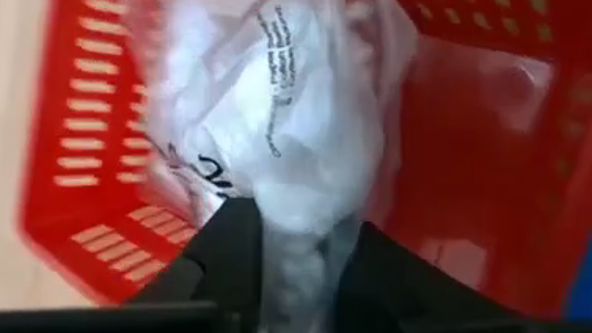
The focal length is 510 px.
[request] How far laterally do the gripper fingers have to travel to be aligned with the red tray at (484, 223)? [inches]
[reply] right 2.3 in
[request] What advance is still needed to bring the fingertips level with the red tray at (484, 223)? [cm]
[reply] 2.4 cm
